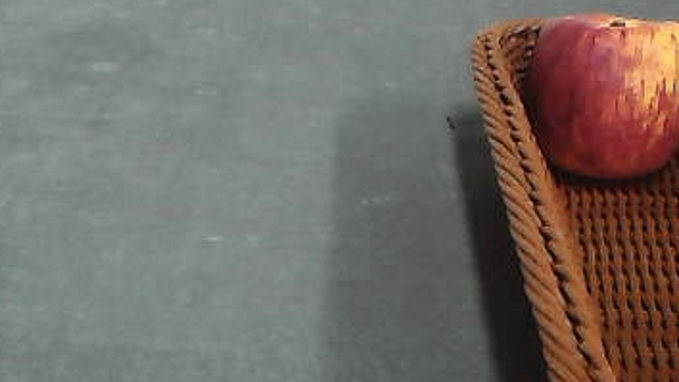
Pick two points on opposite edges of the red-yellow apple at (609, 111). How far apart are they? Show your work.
True size ≈ 6.9 cm
Edges: (609, 14), (609, 177)
Size in pixels = 177 − 14 = 163 px
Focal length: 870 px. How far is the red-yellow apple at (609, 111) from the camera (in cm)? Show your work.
Distance = focal length × true size / size in pixels = 870 × 6.9 / 163 = 36.8 cm
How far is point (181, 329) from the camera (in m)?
0.323
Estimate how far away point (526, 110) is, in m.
0.389
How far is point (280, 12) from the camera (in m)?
0.621
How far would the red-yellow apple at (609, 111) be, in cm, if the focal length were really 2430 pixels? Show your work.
Distance = focal length × true size / size in pixels = 2430 × 6.9 / 163 = 102.9 cm
